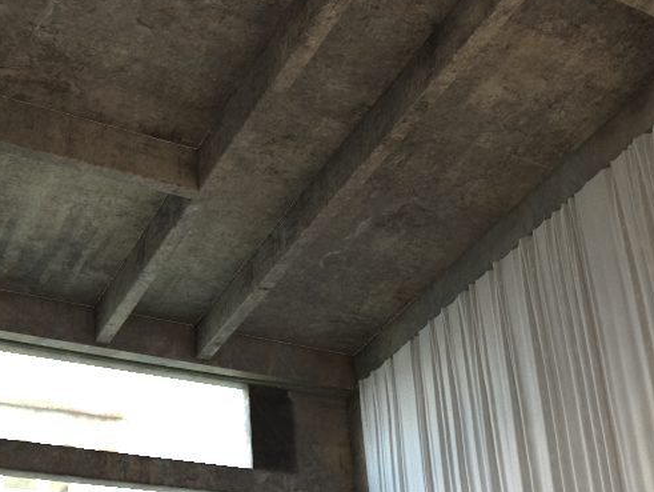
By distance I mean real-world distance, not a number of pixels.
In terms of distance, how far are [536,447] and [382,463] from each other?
358 cm

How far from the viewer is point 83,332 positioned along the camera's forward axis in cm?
1623

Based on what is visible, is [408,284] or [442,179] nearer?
[442,179]

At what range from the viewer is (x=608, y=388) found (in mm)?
12319

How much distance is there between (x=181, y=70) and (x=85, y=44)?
95 cm

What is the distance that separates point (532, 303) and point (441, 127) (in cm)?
231

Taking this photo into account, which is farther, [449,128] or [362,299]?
[362,299]

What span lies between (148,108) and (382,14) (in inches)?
108

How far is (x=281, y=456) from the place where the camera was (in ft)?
55.8

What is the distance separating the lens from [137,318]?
16736mm

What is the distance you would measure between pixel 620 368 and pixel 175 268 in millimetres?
6273

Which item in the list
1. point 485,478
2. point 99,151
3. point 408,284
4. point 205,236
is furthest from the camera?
point 408,284

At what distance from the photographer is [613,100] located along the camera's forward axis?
1339 cm

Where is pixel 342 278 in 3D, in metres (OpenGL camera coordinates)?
(0.22, -0.44, -16.24)

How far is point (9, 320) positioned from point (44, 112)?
150 inches

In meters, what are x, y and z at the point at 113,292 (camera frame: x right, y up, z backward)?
(-2.75, -0.64, -15.78)

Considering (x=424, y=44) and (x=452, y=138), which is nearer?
(x=424, y=44)

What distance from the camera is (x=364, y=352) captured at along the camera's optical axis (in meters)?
17.9

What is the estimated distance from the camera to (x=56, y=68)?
12598 millimetres

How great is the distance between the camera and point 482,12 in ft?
37.9

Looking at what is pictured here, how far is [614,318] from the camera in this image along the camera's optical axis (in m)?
12.5

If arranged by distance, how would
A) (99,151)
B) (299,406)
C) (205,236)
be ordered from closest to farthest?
(99,151), (205,236), (299,406)

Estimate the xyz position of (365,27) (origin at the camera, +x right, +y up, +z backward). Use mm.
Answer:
(409, 2117, -12289)
